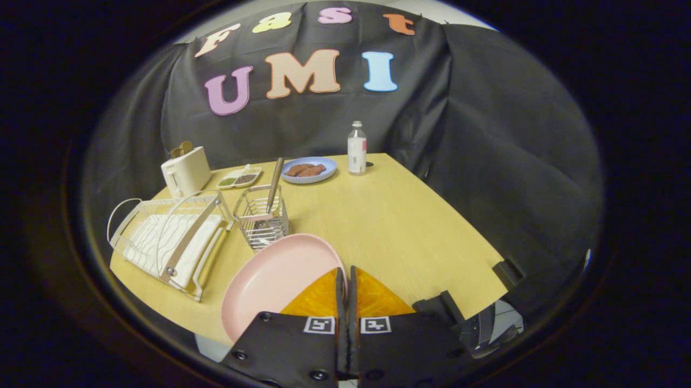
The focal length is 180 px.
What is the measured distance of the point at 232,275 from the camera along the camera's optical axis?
0.23m

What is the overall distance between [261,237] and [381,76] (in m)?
0.94

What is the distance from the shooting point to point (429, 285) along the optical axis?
0.713ft

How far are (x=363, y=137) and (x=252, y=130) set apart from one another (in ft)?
1.95

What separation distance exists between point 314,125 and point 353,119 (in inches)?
7.65

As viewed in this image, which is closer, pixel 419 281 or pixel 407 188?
pixel 419 281

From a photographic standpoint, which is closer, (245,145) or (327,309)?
(327,309)

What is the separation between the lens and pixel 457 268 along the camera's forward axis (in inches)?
9.22

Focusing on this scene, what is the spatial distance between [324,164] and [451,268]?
1.777 ft

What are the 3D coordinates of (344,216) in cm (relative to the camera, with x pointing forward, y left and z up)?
(38.3, 0.9, -4.0)

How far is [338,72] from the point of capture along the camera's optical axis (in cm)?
63.7

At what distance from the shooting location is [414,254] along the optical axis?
27.8 cm

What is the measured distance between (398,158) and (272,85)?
793 millimetres

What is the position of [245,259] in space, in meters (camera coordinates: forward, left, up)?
(0.269, 0.188, -0.123)

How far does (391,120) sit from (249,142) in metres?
0.72

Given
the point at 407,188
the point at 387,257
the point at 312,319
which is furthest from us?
the point at 407,188

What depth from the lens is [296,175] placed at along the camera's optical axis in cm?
57.0

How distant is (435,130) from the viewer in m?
0.82

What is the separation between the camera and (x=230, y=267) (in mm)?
249

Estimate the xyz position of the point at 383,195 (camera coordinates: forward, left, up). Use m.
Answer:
(0.461, -0.092, 0.017)

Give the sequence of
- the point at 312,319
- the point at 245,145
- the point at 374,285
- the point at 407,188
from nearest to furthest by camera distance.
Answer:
the point at 312,319, the point at 374,285, the point at 407,188, the point at 245,145

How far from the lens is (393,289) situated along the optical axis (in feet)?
0.73

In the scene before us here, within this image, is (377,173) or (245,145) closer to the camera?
(377,173)
